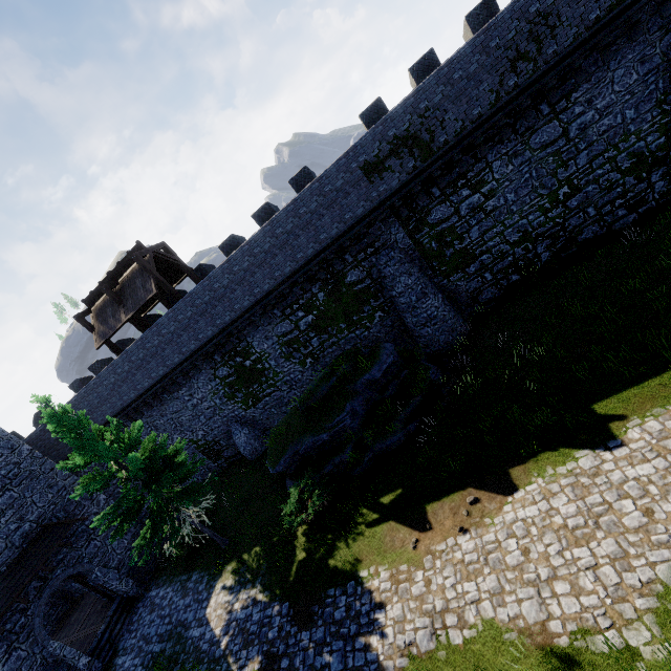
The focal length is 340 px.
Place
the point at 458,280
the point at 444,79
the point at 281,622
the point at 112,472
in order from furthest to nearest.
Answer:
the point at 458,280, the point at 112,472, the point at 444,79, the point at 281,622

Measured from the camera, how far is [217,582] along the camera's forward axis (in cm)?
1505

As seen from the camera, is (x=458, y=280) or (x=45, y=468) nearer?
(x=458, y=280)

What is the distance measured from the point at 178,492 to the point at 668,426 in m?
17.0

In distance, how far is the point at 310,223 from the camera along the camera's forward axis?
15789mm

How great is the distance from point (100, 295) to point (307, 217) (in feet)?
47.5

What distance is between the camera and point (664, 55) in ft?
41.3

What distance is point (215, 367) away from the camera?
67.7 ft

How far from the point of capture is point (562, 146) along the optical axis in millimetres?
14125

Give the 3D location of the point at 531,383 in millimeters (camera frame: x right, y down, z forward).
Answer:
(7098, 1732, 12180)

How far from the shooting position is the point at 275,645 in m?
10.8

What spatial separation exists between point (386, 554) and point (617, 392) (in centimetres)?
863

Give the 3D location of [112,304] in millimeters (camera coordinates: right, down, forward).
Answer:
(-13260, -1841, 19969)

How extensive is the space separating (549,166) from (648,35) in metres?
4.87

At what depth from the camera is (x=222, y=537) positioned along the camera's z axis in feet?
57.5

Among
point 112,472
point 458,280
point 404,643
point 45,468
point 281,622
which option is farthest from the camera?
point 45,468

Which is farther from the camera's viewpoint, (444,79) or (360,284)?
(360,284)

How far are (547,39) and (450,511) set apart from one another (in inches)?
666

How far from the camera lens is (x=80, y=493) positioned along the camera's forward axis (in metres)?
13.0

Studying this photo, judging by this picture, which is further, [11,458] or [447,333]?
[11,458]

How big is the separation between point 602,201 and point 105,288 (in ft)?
83.7

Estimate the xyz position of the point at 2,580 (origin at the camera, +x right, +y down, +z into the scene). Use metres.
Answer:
(-15.05, 11.07, 15.17)

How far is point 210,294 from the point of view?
58.4 feet
